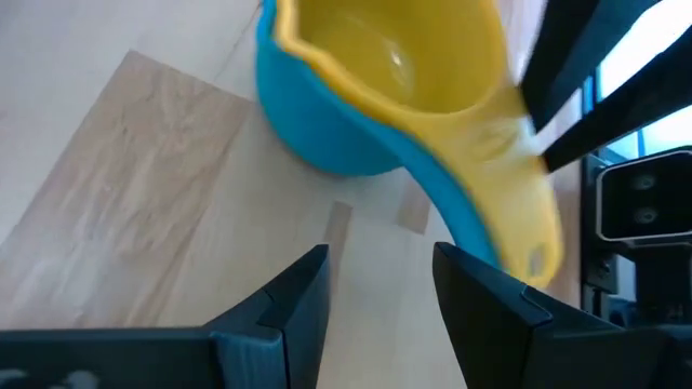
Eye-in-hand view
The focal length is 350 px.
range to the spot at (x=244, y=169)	14.2 cm
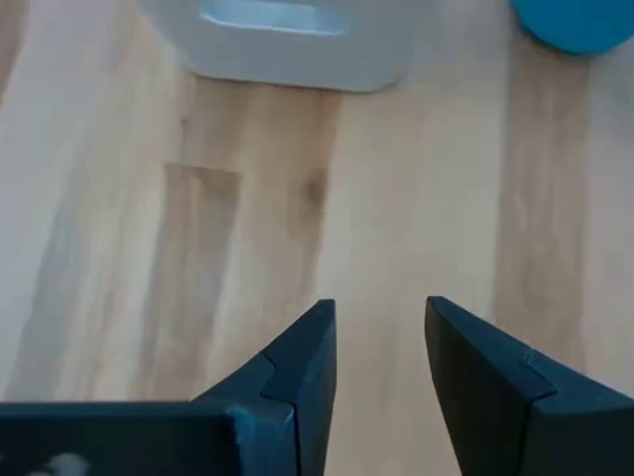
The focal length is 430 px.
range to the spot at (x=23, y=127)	23.2 cm
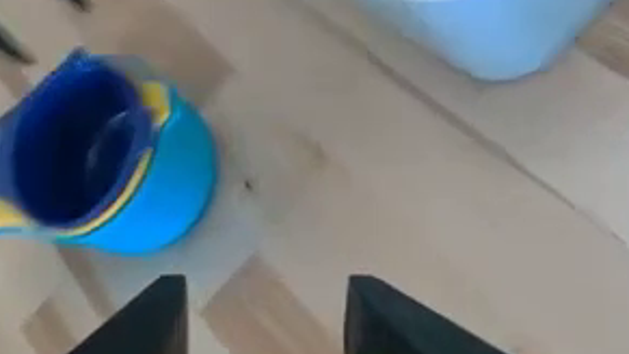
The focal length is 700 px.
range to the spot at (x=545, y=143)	26.6 cm
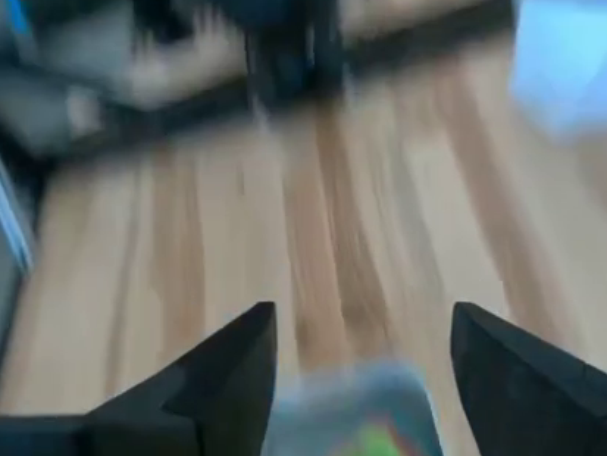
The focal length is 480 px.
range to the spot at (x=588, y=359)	28.1 cm
